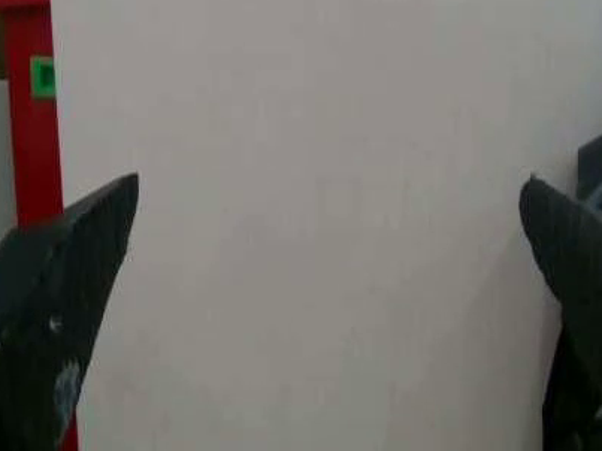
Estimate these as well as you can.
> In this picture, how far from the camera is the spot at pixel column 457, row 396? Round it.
0.47 metres
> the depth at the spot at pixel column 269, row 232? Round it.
0.46 metres
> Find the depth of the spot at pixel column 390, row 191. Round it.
0.44 metres
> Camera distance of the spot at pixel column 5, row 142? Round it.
0.71 metres
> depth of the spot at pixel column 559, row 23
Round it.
0.39 metres
